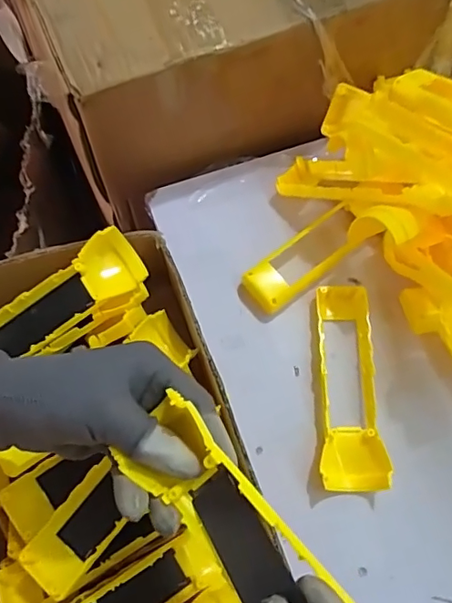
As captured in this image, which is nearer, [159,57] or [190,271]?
[159,57]

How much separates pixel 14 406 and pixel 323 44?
36.0 cm

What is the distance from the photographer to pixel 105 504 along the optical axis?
0.39 meters

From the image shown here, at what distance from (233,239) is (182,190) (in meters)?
0.07

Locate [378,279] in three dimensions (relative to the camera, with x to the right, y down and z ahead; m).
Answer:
(0.136, -0.019, 0.458)

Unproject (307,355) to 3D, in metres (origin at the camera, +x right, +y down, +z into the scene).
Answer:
(0.068, 0.045, 0.424)

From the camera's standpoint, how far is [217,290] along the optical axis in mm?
448

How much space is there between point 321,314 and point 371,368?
0.06 metres

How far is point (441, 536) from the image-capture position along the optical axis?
379 mm

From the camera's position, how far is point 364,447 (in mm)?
392

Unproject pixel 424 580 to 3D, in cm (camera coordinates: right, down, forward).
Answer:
(14.7, 20.6, 36.7)

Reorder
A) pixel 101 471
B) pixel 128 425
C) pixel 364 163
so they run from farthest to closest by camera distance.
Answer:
pixel 364 163 > pixel 101 471 > pixel 128 425

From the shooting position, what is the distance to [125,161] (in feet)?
1.55

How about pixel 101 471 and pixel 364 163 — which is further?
pixel 364 163

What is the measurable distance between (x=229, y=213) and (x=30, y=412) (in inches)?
11.05

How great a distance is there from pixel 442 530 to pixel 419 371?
123 millimetres

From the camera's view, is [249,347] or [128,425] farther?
[249,347]

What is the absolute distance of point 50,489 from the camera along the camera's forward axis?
0.38m

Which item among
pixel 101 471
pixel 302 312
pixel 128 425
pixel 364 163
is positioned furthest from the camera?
pixel 302 312

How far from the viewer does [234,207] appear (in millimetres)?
481

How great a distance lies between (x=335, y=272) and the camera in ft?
1.49

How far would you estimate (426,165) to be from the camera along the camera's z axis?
402mm

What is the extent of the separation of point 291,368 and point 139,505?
7.82 inches
